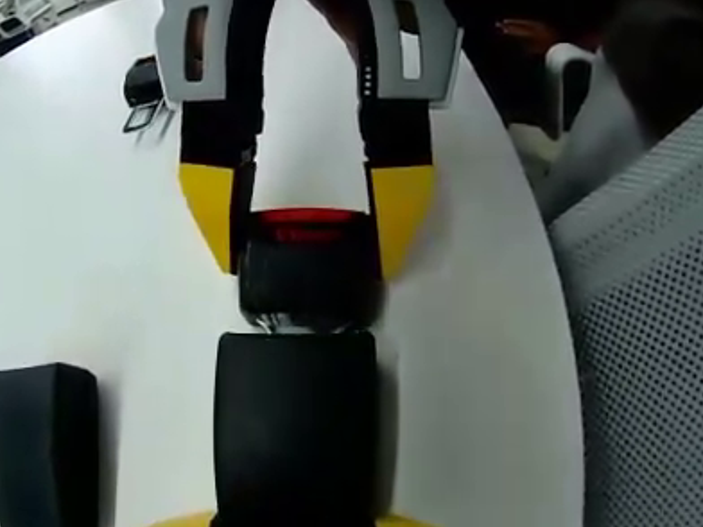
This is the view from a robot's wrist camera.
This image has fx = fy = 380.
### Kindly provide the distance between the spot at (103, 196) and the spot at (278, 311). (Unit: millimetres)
140

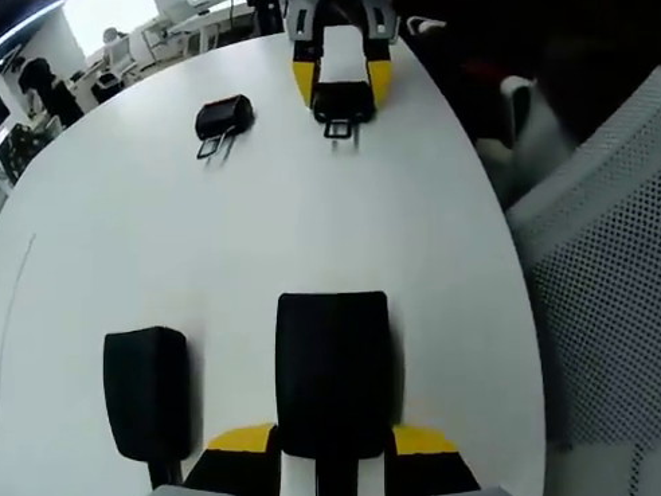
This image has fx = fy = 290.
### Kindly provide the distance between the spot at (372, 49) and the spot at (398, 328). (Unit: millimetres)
230

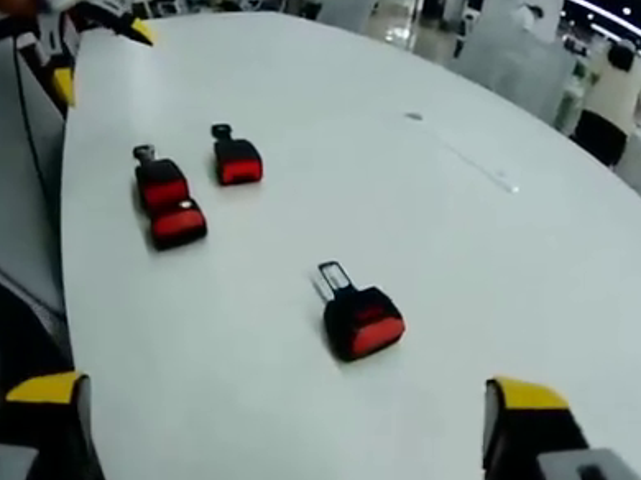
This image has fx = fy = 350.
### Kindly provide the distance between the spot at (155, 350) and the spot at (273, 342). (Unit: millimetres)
89

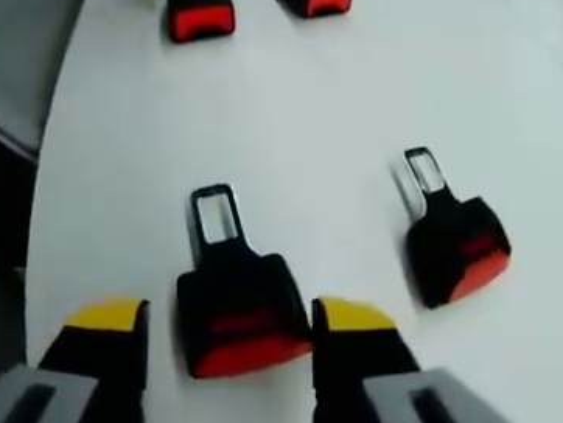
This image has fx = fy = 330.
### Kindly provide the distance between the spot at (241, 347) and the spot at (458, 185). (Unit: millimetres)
163

